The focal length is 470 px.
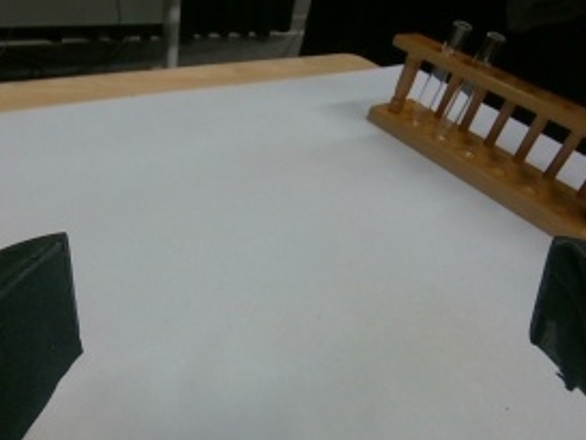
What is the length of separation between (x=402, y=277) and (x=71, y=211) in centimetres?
21.2

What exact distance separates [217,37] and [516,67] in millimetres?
1712

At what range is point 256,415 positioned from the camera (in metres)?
0.203

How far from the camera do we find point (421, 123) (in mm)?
467

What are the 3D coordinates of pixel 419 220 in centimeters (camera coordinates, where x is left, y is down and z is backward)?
(-9.5, 0.0, -35.9)

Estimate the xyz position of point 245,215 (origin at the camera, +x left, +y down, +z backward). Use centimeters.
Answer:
(3.3, -0.3, -31.6)

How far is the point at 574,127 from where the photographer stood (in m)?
0.352

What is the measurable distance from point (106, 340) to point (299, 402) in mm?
96

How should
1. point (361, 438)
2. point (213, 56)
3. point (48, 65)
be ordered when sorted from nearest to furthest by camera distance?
point (361, 438), point (48, 65), point (213, 56)

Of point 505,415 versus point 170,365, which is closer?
point 170,365

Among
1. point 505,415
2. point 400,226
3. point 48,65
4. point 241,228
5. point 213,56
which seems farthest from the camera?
point 213,56

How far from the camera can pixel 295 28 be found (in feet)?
8.968

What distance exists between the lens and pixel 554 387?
25.8 centimetres

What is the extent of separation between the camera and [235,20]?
2.408 meters

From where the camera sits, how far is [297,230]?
1.036 feet

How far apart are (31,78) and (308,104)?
5.214ft

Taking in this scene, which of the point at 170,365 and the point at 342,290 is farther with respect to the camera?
the point at 342,290

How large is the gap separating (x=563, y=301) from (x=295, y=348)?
169 millimetres

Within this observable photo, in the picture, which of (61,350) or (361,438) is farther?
(361,438)

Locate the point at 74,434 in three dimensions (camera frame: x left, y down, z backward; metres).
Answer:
(0.088, 0.086, -0.177)

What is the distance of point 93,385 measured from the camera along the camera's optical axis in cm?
19.5

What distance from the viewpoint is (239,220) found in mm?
310
